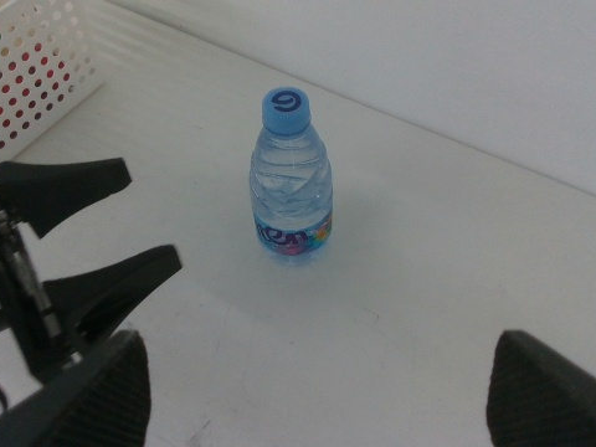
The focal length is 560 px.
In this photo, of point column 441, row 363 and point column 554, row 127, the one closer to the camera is point column 441, row 363.
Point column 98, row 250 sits 488mm from the camera.
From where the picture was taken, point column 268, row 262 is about 483mm away.
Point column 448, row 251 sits 490mm from the camera.
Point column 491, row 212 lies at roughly 514mm from the camera.
